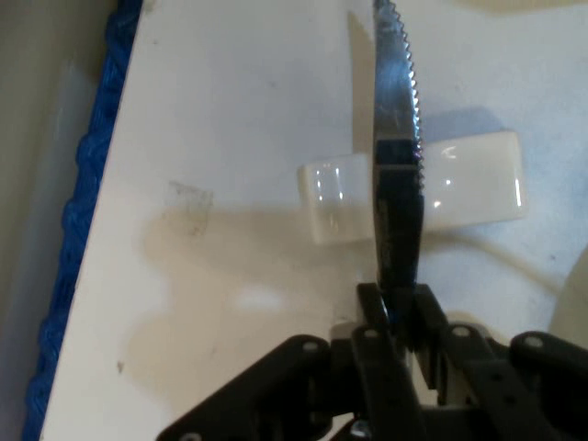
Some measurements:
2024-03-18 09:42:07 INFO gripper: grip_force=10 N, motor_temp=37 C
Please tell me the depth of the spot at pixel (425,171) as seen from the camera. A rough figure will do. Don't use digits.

one hundred ninety-four millimetres

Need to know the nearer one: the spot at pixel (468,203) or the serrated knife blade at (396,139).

the serrated knife blade at (396,139)

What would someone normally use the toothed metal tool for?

Cutting food

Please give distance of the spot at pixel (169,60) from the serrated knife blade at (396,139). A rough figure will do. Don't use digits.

one hundred eleven millimetres

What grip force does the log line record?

The log line records a grip force of 10 N.

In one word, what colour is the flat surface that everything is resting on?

White

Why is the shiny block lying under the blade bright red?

It's white, not red.

